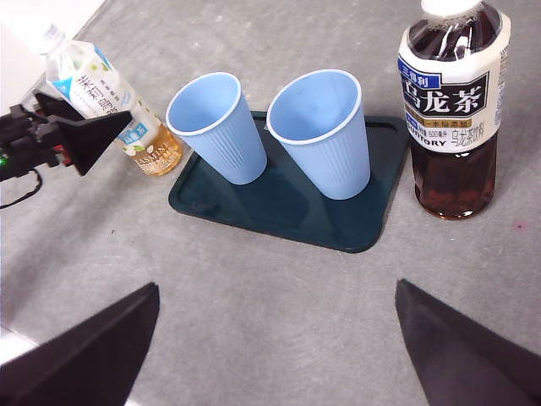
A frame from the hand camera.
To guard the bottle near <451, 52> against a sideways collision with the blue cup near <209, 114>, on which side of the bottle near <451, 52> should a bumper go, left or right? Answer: Left.
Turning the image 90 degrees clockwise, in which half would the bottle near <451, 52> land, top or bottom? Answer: Bottom.
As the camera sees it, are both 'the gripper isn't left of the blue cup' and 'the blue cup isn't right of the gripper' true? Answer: Yes.
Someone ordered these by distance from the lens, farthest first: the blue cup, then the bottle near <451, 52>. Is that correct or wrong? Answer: Correct.
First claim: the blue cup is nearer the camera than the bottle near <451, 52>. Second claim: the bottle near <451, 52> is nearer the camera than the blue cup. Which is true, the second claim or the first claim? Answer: The second claim.
